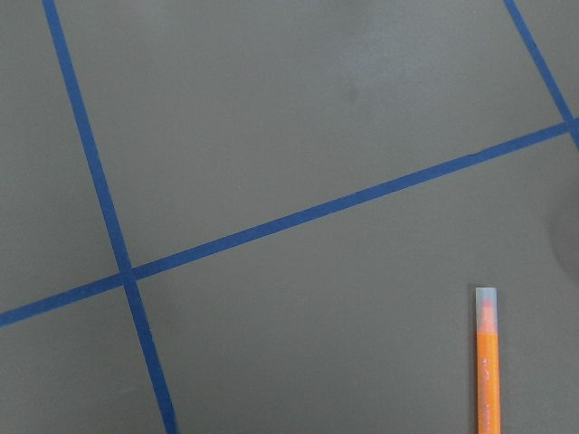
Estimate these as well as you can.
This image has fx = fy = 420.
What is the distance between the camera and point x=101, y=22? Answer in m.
0.368 m.
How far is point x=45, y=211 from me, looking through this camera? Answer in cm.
33.7 cm.
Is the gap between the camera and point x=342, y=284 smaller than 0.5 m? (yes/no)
Yes.
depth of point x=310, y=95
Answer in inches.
14.4 in.
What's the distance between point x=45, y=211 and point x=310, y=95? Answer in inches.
9.4 in.
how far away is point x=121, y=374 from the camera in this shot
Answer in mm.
320 mm.
